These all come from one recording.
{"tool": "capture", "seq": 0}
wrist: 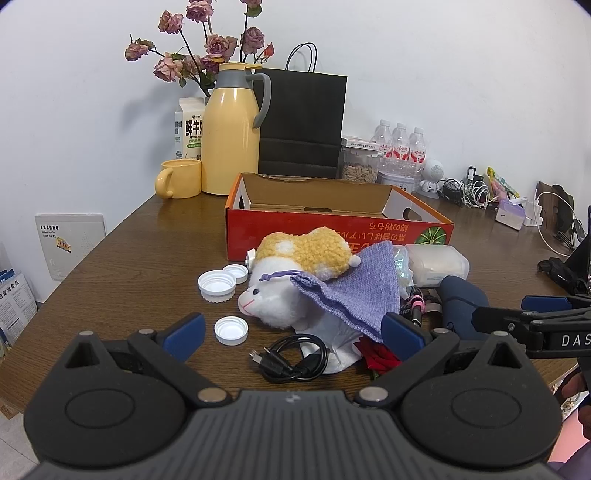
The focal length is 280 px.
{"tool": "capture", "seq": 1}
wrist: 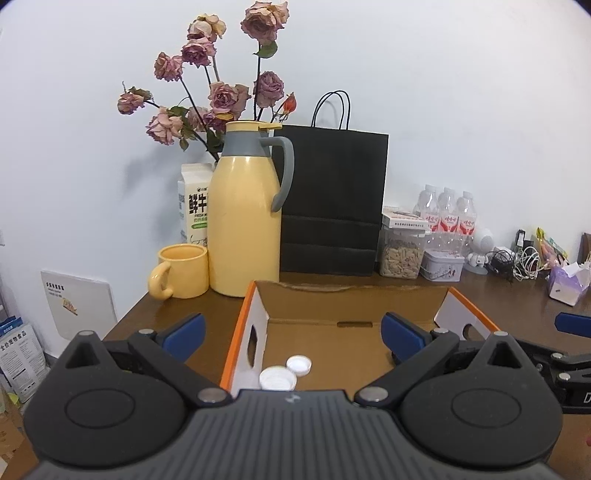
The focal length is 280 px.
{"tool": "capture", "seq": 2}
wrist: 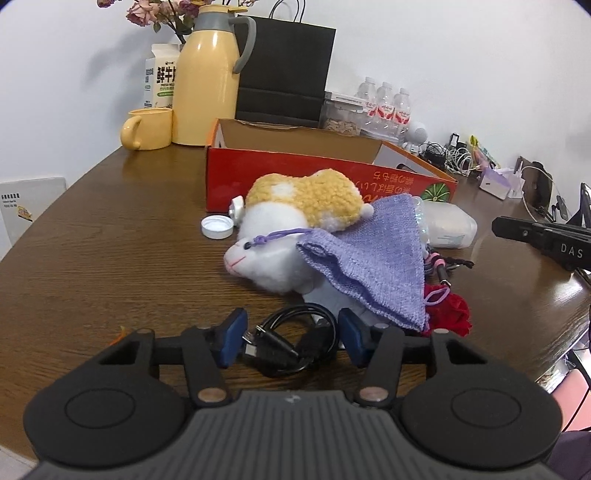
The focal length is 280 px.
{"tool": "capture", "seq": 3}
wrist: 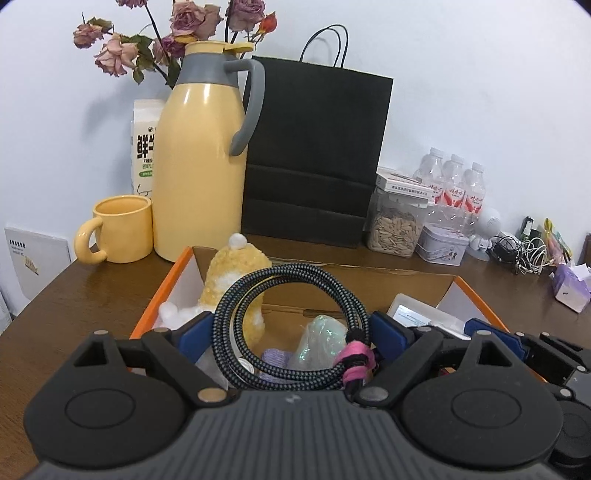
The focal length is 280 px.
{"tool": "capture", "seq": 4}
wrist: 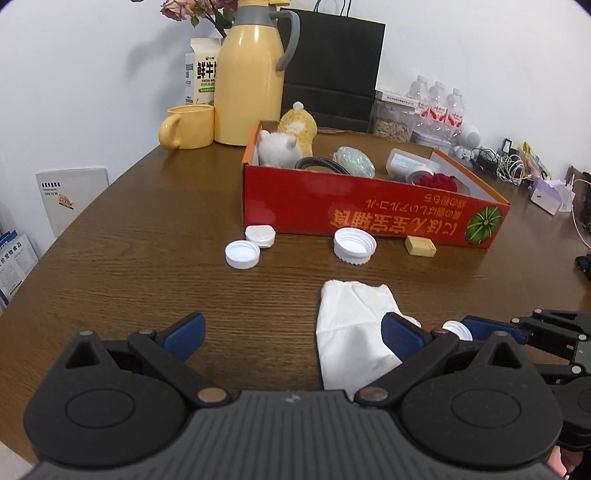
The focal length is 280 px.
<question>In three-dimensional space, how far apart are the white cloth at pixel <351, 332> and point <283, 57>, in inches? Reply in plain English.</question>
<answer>Around 18.5 inches.</answer>
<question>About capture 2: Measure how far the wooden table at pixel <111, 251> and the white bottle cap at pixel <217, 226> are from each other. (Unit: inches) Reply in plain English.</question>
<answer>The distance is about 4.0 inches.</answer>
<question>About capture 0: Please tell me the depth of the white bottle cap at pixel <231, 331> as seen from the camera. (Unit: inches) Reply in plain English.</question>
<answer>Estimated at 9.2 inches.</answer>
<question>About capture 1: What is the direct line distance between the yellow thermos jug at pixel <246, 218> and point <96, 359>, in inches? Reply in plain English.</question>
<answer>15.6 inches or so.</answer>
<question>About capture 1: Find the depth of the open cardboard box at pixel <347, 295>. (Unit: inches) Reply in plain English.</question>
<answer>Maybe 16.1 inches.</answer>
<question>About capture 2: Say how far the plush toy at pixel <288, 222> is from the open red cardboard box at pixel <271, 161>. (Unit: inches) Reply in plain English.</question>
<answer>Looks like 3.7 inches.</answer>
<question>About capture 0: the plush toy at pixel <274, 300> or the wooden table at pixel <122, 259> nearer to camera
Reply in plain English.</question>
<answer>That would be the plush toy.</answer>
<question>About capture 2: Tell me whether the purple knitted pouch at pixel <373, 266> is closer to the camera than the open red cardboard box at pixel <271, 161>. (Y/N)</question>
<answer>Y</answer>
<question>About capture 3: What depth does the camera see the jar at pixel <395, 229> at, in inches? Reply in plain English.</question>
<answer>I'd say 19.4 inches.</answer>
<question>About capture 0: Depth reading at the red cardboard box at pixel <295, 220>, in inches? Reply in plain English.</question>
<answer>About 13.0 inches from the camera.</answer>
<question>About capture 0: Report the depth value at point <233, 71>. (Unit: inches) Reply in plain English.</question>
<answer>Close to 20.1 inches.</answer>
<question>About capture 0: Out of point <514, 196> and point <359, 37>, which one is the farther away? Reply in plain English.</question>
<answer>I think point <514, 196>.</answer>
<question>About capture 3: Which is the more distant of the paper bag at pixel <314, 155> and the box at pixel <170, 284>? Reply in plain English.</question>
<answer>I think the paper bag.</answer>
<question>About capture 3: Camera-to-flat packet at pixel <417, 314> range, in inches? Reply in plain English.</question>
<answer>That's 9.9 inches.</answer>
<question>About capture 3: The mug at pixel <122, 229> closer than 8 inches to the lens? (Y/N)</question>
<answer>N</answer>
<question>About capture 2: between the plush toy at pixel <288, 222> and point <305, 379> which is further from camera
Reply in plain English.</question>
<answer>The plush toy at pixel <288, 222> is farther.</answer>
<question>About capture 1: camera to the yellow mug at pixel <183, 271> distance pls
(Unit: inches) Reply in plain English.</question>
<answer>Looks like 17.8 inches.</answer>
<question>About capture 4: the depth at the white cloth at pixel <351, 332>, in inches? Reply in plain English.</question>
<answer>About 7.0 inches from the camera.</answer>
